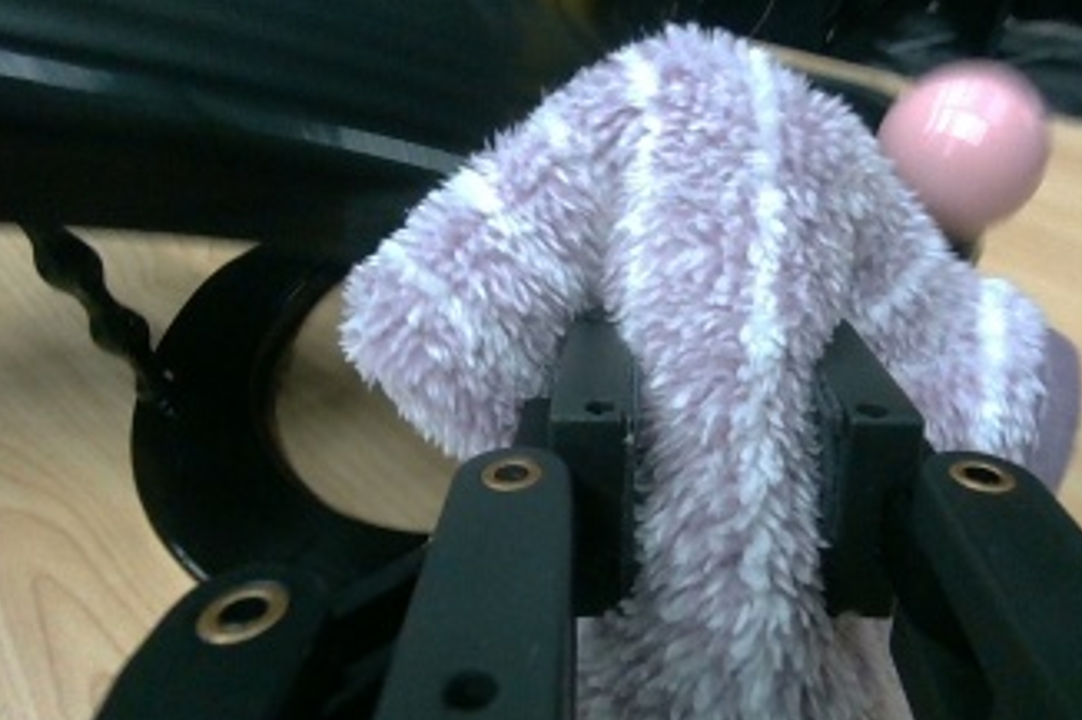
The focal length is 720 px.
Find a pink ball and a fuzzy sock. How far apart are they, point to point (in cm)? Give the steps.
Pink ball: pixel (964, 137), depth ≈ 13.5 cm
Fuzzy sock: pixel (728, 346), depth ≈ 8.6 cm
Difference across the image ≈ 6.4 cm
Depth difference = 13.5 − 8.6 = 4.9 cm
Straight-line distance = √(difference across the image² + depth difference²) = √(6.4² + 4.9²) = 8.1 cm
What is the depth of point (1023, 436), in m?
0.099
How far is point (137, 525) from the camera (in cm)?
24.3
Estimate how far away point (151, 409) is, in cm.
25.8
